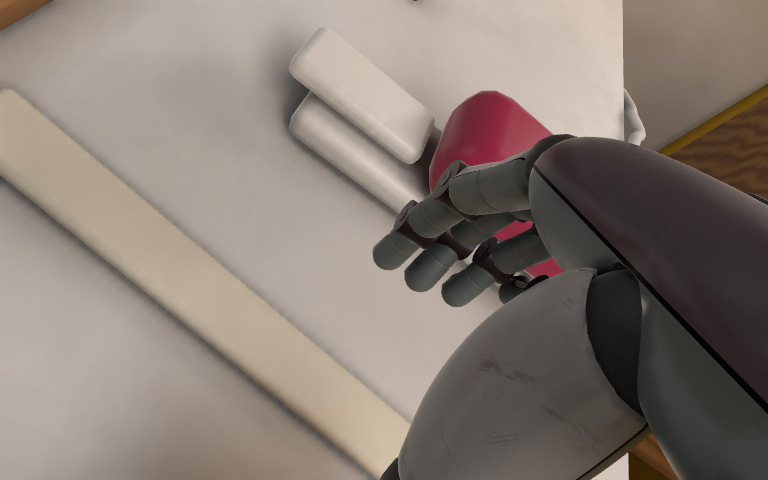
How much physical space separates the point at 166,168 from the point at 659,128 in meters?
2.264

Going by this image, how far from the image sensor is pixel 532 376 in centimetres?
8.1

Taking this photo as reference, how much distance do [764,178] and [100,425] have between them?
1.058 m

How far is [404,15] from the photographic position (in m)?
0.638

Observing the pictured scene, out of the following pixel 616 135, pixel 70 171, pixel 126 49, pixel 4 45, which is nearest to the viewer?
pixel 70 171

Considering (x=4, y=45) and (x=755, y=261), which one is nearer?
(x=755, y=261)

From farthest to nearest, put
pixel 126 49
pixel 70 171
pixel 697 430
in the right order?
1. pixel 126 49
2. pixel 70 171
3. pixel 697 430

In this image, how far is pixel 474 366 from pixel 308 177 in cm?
36.4

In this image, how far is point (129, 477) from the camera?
276mm

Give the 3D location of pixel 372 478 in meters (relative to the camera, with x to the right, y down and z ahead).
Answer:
(-0.007, 0.155, 0.351)

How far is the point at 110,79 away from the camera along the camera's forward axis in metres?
0.375

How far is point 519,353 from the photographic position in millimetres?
83

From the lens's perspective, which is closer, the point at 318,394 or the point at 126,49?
the point at 318,394

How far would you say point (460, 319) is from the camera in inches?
18.20

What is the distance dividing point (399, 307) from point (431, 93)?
27.5cm

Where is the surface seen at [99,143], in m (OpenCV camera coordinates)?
(-0.184, -0.062, 0.349)

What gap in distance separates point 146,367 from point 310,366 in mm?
97

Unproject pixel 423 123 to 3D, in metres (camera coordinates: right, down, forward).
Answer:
(0.034, -0.101, 0.467)

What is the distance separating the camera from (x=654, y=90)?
2096 millimetres

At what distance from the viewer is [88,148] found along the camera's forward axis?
1.128 feet

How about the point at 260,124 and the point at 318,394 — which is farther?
the point at 260,124

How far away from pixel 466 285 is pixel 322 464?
182 mm

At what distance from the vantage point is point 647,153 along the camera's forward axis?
0.102 m
